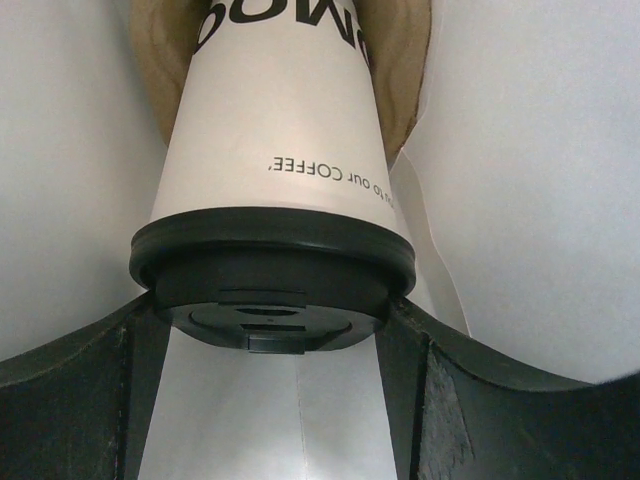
- real distance pixel <339, 298> to pixel <341, 311> (millimeters): 4
- Euclidean distance pixel <180, 70> to pixel <228, 193> (millimeters): 89
- depth gap pixel <185, 131> vs pixel <339, 298> (millimeters): 20
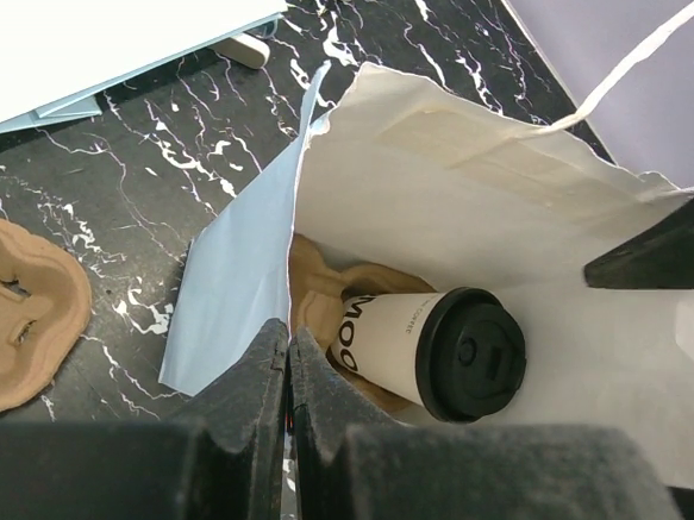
- real distance pixel <501, 47> to pixel <636, 35> (millimeters): 141
- Euclidean distance pixel <533, 223> to pixel <689, 362> (millimeters): 98
